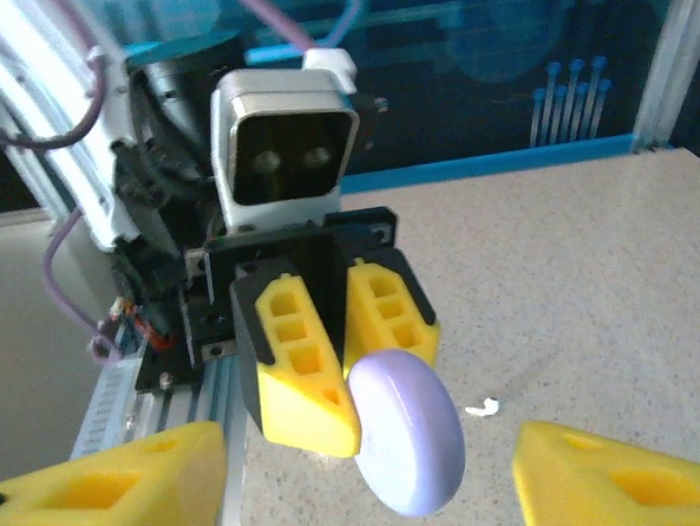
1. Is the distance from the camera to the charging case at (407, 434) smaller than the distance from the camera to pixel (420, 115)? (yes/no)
Yes
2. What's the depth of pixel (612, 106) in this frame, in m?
0.786 metres
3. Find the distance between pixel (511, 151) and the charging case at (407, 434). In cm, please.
78.7 centimetres
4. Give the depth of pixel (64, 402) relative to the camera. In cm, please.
49.9 centimetres
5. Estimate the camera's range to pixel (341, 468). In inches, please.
16.0 inches
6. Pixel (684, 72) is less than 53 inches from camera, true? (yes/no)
Yes
